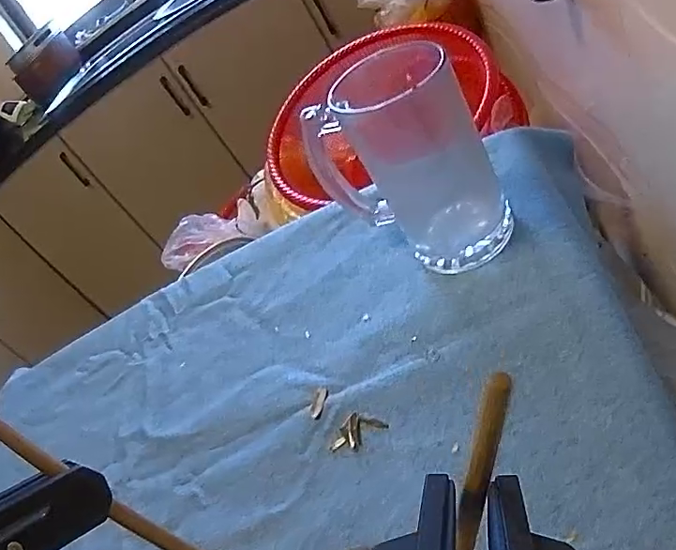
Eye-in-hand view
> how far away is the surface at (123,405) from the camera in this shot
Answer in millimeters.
approx. 511 millimeters
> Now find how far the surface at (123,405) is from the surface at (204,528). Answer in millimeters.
approx. 182 millimeters
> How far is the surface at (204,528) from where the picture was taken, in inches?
approx. 14.8 inches
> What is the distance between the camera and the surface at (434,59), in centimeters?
approx. 34.5 centimeters
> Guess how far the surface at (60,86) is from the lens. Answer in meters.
approx. 1.677 meters
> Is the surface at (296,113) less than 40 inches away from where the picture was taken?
yes
